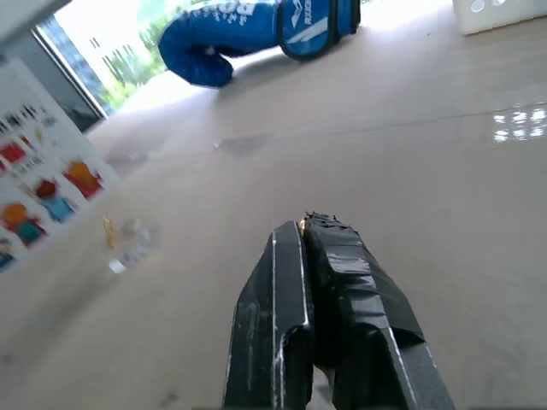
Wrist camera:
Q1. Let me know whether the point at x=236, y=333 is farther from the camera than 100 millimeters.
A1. Nope

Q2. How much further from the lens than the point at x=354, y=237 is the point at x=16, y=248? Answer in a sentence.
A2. I'd say 242 millimeters.

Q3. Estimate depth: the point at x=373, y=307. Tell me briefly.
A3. 61 millimeters from the camera.

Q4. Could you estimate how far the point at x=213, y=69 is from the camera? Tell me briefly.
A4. Maybe 494 millimeters.

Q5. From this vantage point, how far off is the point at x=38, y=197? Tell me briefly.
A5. 328 millimeters, roughly.

